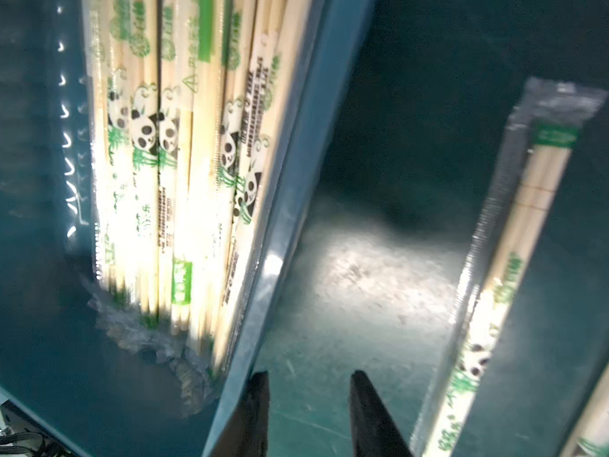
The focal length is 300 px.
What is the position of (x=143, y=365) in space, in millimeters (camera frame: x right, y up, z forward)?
(-93, -73, 171)

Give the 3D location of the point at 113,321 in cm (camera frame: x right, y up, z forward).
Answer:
(-11.6, -5.3, 18.0)

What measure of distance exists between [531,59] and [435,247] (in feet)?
0.210

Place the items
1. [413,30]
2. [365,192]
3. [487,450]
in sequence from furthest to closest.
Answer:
[487,450], [365,192], [413,30]

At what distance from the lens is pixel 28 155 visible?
0.146m

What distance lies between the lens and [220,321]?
0.157 metres

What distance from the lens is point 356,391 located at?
88mm

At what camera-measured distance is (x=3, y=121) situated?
0.134 metres

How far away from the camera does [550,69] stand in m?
0.092

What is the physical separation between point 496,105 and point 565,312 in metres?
0.076

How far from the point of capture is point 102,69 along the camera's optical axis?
5.19 inches

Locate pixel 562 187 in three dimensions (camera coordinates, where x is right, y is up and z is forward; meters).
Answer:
(0.085, 0.013, 0.100)

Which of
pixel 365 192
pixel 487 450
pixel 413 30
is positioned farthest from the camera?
pixel 487 450

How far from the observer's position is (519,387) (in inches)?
5.03

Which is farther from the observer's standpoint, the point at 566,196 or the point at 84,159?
the point at 84,159

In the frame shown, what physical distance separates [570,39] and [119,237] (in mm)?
204

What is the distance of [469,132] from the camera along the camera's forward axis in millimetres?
104

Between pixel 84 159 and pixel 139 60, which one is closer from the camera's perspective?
pixel 139 60

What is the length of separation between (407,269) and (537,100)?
0.069m

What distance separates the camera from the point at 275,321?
160 millimetres

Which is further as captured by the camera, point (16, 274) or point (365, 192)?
point (16, 274)

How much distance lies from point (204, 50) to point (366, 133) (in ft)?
0.228
